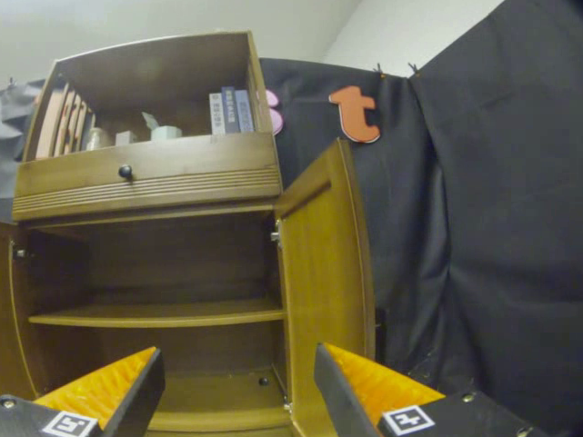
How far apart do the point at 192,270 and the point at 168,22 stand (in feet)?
7.667

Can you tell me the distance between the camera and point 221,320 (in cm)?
45.9

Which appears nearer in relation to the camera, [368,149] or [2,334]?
[2,334]

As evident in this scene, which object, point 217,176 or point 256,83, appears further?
point 256,83

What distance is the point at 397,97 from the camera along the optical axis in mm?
1165

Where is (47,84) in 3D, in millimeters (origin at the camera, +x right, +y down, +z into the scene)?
(-650, -450, 522)

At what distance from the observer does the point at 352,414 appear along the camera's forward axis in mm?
86

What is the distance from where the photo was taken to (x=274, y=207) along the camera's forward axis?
52.4 centimetres

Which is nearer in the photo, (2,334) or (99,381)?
(99,381)

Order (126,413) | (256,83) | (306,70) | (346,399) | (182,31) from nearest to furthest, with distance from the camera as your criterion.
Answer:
(126,413) → (346,399) → (256,83) → (306,70) → (182,31)

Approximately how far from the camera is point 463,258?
0.940 m

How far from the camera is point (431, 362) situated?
3.112 ft

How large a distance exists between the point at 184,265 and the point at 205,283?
86 millimetres

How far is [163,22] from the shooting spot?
172.4 cm

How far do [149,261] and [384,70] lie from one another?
4.711 feet

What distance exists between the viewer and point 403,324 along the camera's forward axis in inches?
36.95

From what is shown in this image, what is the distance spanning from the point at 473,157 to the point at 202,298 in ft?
3.535

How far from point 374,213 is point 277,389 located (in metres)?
0.695

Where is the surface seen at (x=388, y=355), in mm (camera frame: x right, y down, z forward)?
(373, 543, 908)

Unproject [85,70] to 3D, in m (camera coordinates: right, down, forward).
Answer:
(-0.603, -0.543, 0.627)

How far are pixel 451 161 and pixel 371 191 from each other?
0.377m

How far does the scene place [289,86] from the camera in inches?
42.22

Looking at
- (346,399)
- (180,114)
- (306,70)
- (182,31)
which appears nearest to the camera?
(346,399)
